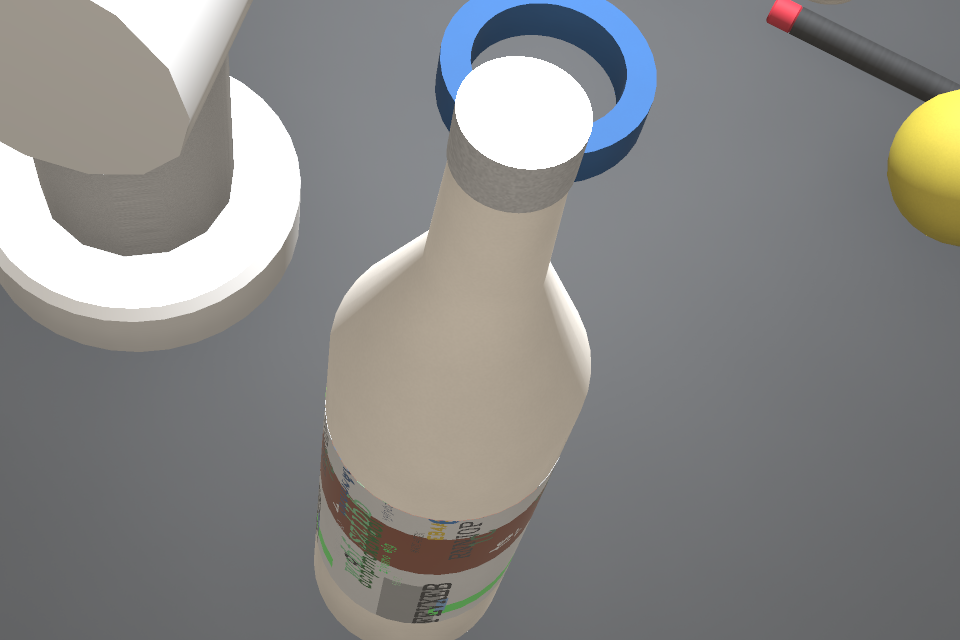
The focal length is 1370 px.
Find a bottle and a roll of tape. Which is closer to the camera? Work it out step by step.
Bottle: at (456, 371), depth ≈ 35.4 cm
Roll of tape: at (572, 27), depth ≈ 68.6 cm
Comparison: 35.4 < 68.6
Closer to the camera: bottle
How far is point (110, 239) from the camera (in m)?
0.56
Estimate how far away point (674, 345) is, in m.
0.62
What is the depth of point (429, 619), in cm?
50.1
